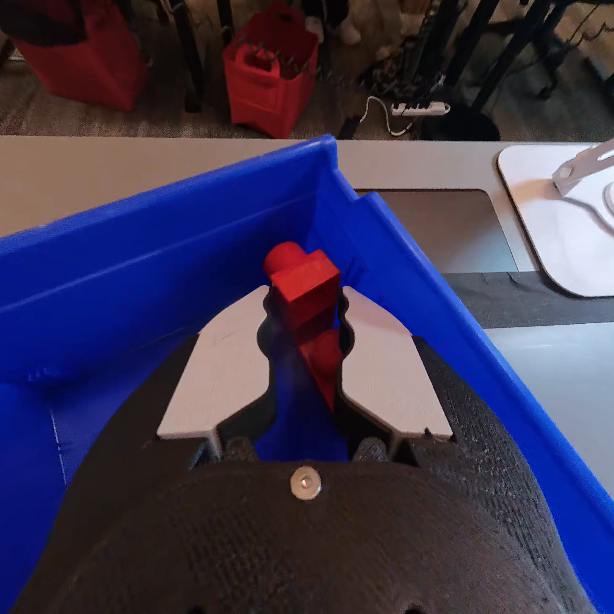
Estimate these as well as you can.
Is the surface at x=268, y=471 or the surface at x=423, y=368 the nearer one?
The surface at x=268, y=471
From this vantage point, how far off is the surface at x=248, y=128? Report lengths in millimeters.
1289 mm
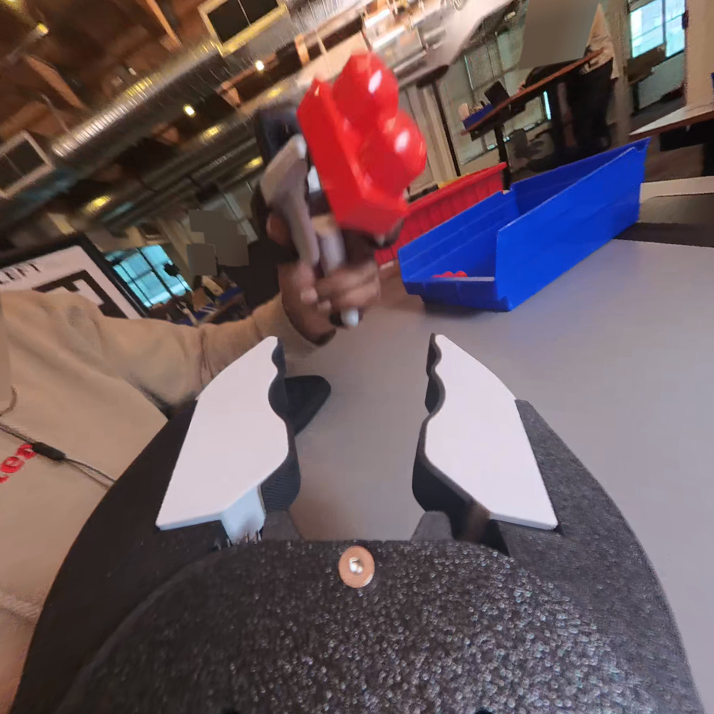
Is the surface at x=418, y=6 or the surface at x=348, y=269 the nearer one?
The surface at x=348, y=269
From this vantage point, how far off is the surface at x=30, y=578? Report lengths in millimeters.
190 mm
